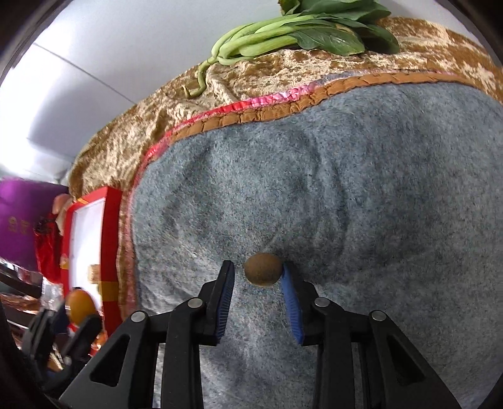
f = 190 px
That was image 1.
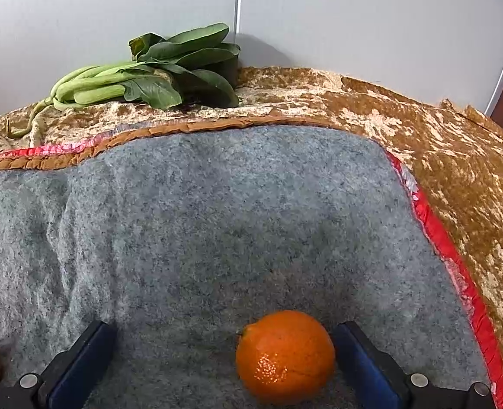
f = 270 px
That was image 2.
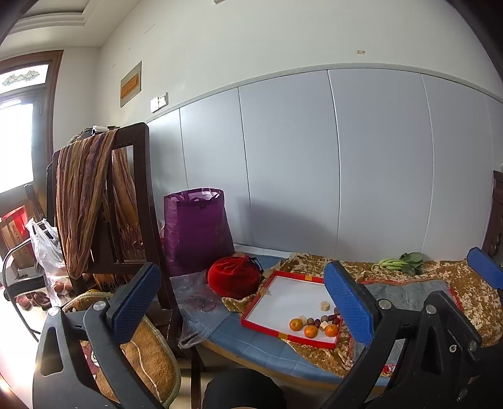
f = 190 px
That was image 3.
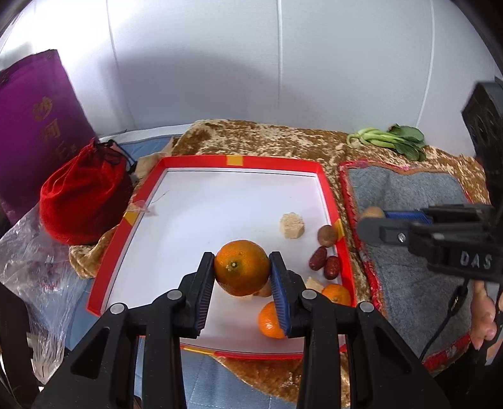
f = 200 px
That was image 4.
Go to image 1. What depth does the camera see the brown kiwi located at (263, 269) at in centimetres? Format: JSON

{"result_cm": 10.7}

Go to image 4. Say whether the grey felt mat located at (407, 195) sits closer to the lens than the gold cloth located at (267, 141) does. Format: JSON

{"result": true}

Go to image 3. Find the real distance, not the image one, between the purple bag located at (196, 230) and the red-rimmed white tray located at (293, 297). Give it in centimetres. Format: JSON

{"result_cm": 37.8}

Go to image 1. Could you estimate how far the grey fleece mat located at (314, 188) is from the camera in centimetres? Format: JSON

{"result_cm": 10.7}

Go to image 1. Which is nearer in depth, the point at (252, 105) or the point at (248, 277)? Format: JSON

{"result": "point at (248, 277)"}

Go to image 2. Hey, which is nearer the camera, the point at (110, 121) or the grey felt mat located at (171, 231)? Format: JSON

{"result": "grey felt mat located at (171, 231)"}

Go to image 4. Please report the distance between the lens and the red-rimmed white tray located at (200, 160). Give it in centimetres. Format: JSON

{"result_cm": 30.5}

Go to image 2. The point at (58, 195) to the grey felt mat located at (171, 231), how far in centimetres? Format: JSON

{"result_cm": 7.6}

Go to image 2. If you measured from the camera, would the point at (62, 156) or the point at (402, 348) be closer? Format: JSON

{"result": "point at (402, 348)"}

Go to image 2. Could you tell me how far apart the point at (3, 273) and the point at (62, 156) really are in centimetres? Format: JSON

{"result_cm": 9.0}

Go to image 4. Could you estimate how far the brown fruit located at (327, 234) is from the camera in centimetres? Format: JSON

{"result_cm": 21.0}

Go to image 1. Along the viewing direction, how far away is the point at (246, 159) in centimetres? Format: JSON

{"result_cm": 12.4}

